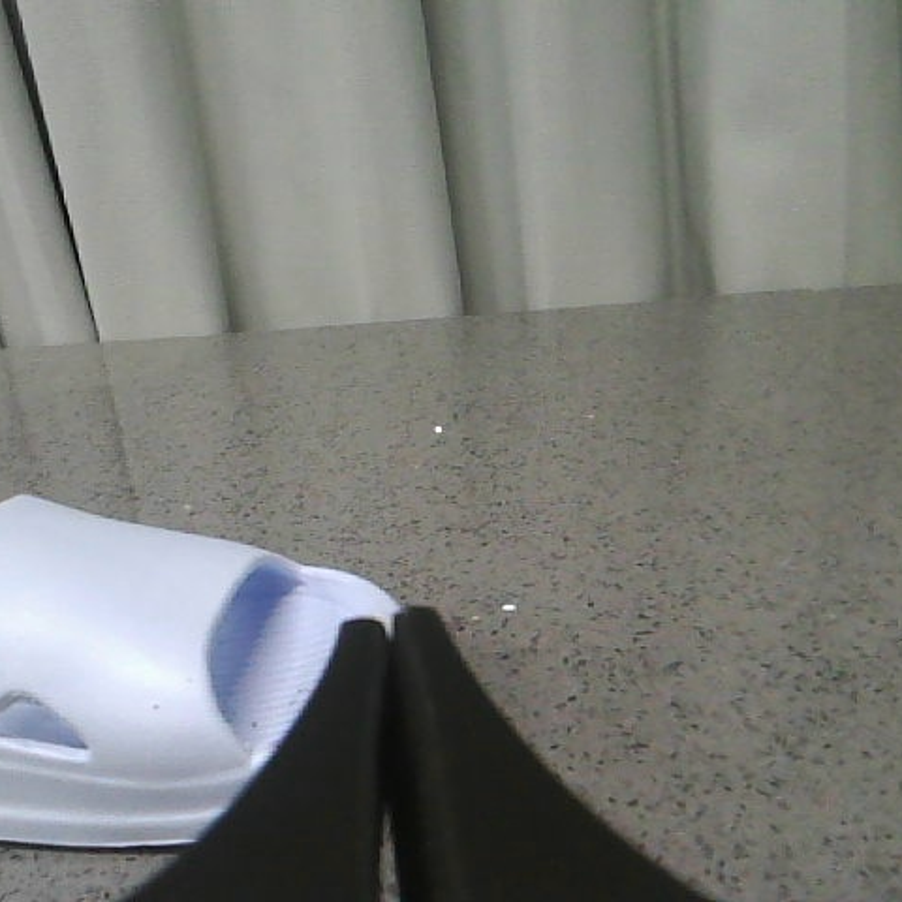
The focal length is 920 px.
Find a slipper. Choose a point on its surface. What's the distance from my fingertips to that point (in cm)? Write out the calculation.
Where the fingertips would meet: pixel (397, 681), depth ≈ 11.7 cm
Slipper: pixel (77, 677), depth ≈ 21.6 cm
Ahead = object depth - fingertip depth = 21.6 - 11.7 = 9.9 cm
Right of the fingertips ≈ -7.4 cm
Down from the fingertips ≈ 2.6 cm
Total distance = √(ahead² + right² + down²) = √(9.9² + (-7.4)² + 2.6²) = 12.6 cm
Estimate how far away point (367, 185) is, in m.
0.600
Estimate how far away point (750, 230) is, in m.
0.587
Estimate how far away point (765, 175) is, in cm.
57.4
